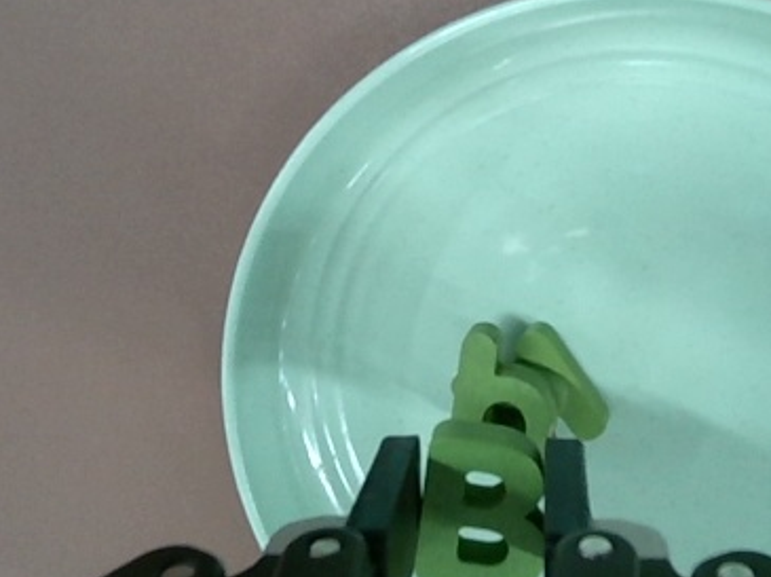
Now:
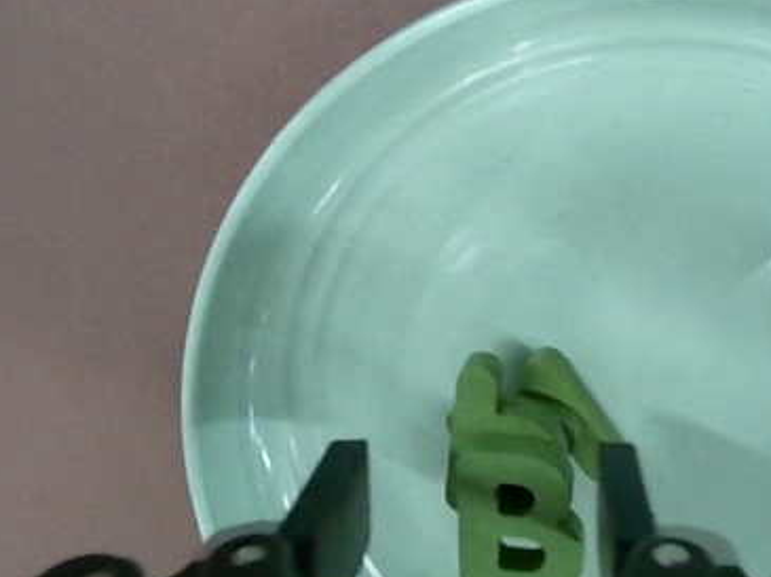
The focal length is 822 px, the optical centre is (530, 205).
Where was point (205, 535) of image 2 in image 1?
[240, 484]
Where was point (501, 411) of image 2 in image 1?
[499, 373]
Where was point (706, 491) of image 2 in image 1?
[681, 452]
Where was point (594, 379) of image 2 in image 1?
[582, 351]
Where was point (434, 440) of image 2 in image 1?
[440, 402]
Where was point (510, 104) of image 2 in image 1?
[507, 108]
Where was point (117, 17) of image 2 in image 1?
[169, 35]
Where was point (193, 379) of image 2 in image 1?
[232, 345]
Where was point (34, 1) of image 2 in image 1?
[98, 20]
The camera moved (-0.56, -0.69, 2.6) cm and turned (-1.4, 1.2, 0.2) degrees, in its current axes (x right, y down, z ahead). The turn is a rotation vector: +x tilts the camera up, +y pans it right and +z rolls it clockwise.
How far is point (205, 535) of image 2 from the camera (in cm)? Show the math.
In image 1: (240, 484)
Lens distortion: small
Corrected for the turn = (240, 484) rotated by (1.4, -1.2, -0.2) degrees = (224, 465)
Shift in y = 465 - 535 = -70 px
Pixels from centre = 465 - 205 = 260 px
Depth = (focal length × move down - pixels from centre × move ahead) / shift = (822 × (-0.69) - 260 × 2.6) / (-70) = (-567.18 - 676) / (-70) = -1243.18 / (-70) = 17.8 cm
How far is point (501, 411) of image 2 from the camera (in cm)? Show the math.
In image 1: (499, 373)
Lens distortion: small
Corrected for the turn = (499, 373) rotated by (1.4, -1.2, -0.2) degrees = (482, 352)
Shift in y = 352 - 411 = -59 px
Pixels from centre = 352 - 205 = 147 px
Depth = (focal length × move down - pixels from centre × move ahead) / shift = (822 × (-0.69) - 147 × 2.6) / (-59) = (-567.18 - 382.2) / (-59) = -949.38 / (-59) = 16.1 cm
